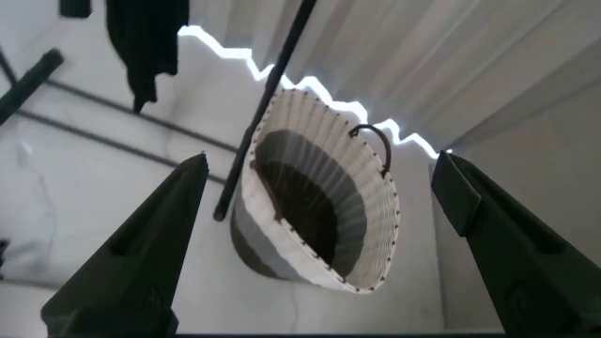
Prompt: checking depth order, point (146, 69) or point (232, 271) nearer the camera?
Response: point (146, 69)

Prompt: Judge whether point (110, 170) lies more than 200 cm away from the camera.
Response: No.

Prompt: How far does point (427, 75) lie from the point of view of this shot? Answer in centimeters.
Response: 126.7

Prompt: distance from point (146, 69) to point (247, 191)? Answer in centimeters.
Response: 33.6

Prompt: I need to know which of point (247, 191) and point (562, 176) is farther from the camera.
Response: point (562, 176)

